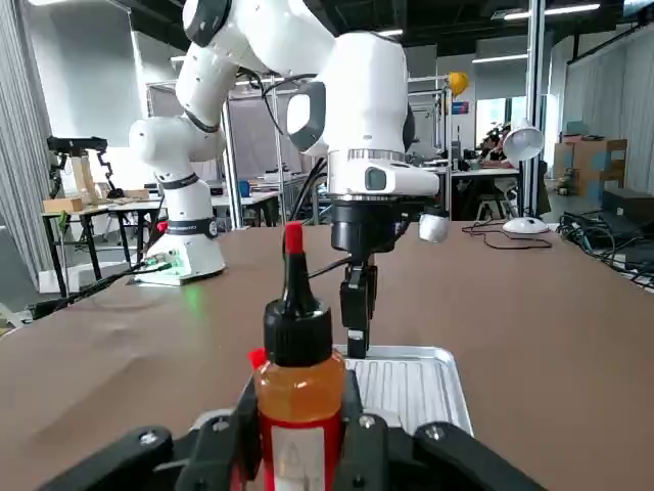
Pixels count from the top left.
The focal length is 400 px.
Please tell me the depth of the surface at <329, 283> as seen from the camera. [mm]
909 millimetres.
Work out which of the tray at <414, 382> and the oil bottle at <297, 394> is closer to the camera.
The oil bottle.
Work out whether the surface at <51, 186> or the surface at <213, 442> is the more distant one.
The surface at <51, 186>.
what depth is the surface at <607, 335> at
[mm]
595 millimetres.
